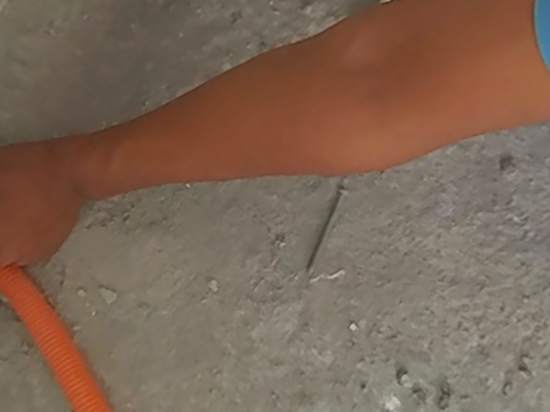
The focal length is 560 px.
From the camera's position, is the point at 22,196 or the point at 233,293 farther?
the point at 233,293

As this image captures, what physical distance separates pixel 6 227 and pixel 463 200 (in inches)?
13.49

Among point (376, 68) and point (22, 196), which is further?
point (22, 196)

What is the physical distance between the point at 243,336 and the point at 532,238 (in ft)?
0.790

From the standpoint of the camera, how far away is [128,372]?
1.317ft

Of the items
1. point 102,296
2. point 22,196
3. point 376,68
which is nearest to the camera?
point 376,68

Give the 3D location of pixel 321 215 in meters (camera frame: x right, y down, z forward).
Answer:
(0.037, 0.008, 0.445)

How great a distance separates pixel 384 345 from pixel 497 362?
0.279ft

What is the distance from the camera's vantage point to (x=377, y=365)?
410 mm

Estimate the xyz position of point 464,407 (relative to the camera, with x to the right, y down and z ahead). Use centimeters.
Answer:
(13.6, 14.5, 40.4)

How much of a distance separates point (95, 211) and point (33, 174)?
7.0 centimetres

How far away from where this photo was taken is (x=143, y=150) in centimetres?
34.8

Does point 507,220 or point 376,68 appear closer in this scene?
point 376,68

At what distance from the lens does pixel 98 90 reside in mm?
480

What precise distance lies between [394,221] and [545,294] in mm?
127

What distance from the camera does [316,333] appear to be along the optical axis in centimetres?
41.7

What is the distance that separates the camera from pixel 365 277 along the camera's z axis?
43.3cm

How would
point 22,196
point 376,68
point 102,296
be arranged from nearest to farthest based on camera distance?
point 376,68, point 22,196, point 102,296

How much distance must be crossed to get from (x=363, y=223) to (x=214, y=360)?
0.156 m

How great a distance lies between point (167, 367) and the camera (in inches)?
15.93

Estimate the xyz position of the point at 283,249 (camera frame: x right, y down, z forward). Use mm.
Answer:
(7, 33, 437)

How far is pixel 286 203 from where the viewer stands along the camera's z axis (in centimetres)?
44.9

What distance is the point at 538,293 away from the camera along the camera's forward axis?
0.433 m
